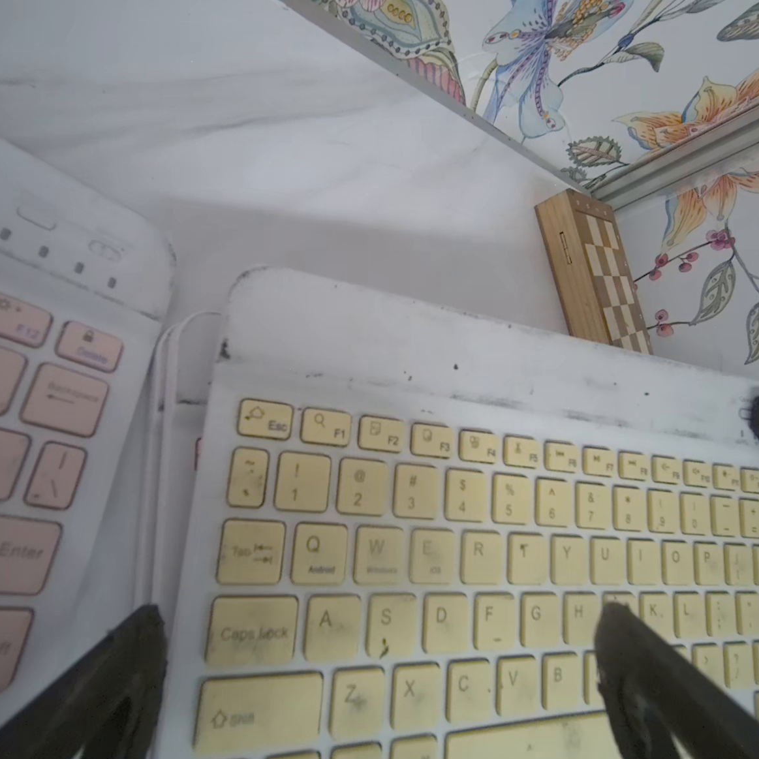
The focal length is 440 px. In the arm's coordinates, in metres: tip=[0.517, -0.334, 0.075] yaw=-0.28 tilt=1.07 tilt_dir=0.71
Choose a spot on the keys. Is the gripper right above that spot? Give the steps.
Keys: at (440, 543)
Where the gripper would land: (345, 624)
Offset right in the picture ~ 0.025 m
Offset up in the picture ~ 0.018 m
Picture right, in the arm's axes = (cos(yaw), sin(yaw)) = (cos(-0.28), sin(-0.28)) = (0.961, -0.276)
Picture up, in the arm's axes = (-sin(yaw), cos(yaw)) = (0.276, 0.961)
Move = offset right * picture right + offset up * picture up = 0.025 * (0.961, -0.276) + 0.018 * (0.276, 0.961) = (0.029, 0.010) m
Target = tip + move = (0.517, -0.334) + (0.029, 0.010) = (0.546, -0.324) m
Distance to move = sqrt(0.029**2 + 0.010**2) = 0.031 m
Lined up (within 0.02 m)? 0.031 >= 0.02, so no
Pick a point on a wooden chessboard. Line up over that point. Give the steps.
Wooden chessboard: at (600, 271)
Where the gripper would land: (345, 624)
Offset right in the picture ~ 0.277 m
Offset up in the picture ~ 0.224 m
Picture right, in the arm's axes = (cos(yaw), sin(yaw)) = (cos(-0.28), sin(-0.28)) = (0.961, -0.276)
Picture up, in the arm's axes = (-sin(yaw), cos(yaw)) = (0.276, 0.961)
Move = offset right * picture right + offset up * picture up = 0.277 * (0.961, -0.276) + 0.224 * (0.276, 0.961) = (0.328, 0.139) m
Target = tip + move = (0.517, -0.334) + (0.328, 0.139) = (0.845, -0.195) m
Distance to move = sqrt(0.328**2 + 0.139**2) = 0.356 m
Lined up before the move (within 0.02 m)? 0.356 >= 0.02, so no
